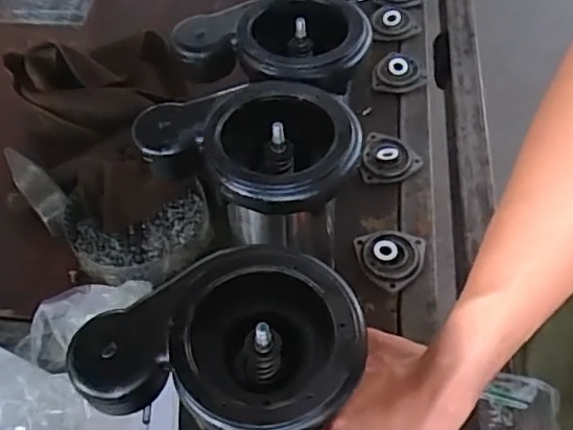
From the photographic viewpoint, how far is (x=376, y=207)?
0.645m

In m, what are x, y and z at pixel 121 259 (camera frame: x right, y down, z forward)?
(-0.164, 0.044, 0.604)

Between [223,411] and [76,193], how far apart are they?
0.368m

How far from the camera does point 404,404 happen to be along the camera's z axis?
15.37 inches

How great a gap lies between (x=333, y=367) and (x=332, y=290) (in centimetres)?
4.8

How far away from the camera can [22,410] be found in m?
0.495

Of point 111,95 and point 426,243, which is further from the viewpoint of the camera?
point 111,95

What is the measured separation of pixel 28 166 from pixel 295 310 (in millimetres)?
390

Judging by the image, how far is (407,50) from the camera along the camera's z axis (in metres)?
0.788

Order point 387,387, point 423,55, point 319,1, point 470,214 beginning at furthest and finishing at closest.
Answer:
point 423,55, point 470,214, point 319,1, point 387,387

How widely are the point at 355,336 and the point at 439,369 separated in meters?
0.061

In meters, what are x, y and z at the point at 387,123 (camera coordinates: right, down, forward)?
(0.120, -0.108, 0.721)

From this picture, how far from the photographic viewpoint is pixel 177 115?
1.552ft

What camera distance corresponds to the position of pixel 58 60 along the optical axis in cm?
70.7

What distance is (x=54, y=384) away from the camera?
49.7 centimetres

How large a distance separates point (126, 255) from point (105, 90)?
0.685 ft

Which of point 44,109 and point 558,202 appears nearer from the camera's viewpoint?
point 558,202

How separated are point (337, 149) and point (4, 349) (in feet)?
1.192

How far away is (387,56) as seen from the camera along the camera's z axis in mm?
773

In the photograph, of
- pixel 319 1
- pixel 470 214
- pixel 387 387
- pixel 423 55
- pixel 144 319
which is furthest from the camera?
pixel 423 55

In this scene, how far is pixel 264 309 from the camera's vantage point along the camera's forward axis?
15.60 inches

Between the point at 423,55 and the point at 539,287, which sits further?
the point at 423,55

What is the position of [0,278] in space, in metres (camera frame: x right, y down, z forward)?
(-0.284, 0.063, 0.600)
